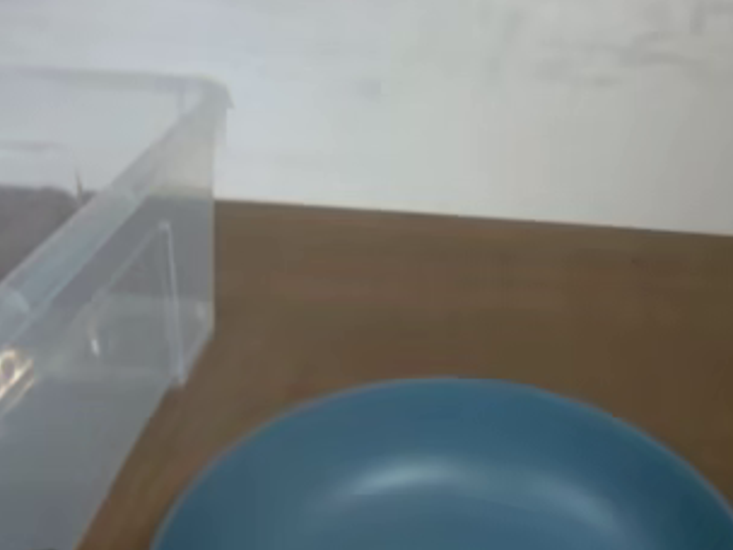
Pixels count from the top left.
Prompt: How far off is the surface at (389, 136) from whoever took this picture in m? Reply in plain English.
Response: Approximately 0.608 m.

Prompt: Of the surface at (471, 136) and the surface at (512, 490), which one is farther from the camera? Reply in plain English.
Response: My answer is the surface at (471, 136).

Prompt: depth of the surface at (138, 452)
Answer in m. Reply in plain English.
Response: About 0.373 m from the camera.

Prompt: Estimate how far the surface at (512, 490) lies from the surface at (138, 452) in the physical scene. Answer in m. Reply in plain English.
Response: ~0.173 m

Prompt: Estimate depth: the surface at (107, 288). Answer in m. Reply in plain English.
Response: About 0.301 m.

